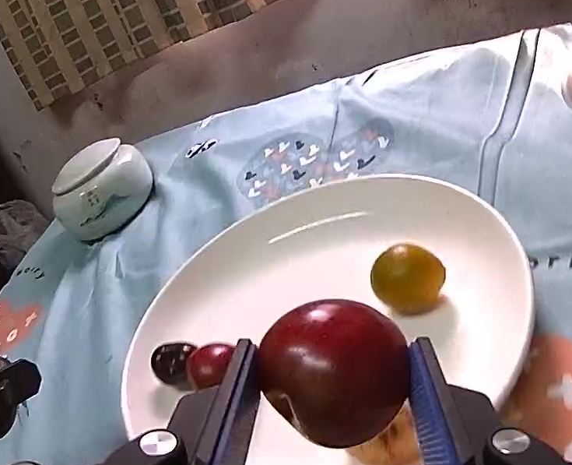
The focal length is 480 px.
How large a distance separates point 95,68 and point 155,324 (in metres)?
1.035

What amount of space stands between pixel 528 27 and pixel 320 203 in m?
0.823

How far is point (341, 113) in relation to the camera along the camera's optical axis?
50.3 centimetres

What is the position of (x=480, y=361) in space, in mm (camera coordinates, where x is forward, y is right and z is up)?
(220, 96, -65)

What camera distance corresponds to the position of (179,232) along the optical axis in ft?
1.569

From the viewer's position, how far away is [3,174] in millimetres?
1537

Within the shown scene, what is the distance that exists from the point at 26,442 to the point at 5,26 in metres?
1.241

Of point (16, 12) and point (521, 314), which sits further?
point (16, 12)

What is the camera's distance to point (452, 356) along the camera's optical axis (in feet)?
0.769

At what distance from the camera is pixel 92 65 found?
44.80 inches

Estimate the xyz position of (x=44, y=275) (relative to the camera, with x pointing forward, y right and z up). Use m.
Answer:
(0.556, -0.310, -0.054)

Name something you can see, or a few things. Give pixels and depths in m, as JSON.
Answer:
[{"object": "red plum", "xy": [334, 369], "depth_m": 0.109}]

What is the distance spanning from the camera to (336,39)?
3.363ft

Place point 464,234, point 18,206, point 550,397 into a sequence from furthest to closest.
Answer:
point 18,206 > point 464,234 > point 550,397

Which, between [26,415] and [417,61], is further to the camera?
[417,61]

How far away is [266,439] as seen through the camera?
24.6 cm

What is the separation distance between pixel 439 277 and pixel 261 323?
4.99 inches

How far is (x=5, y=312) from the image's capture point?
521mm
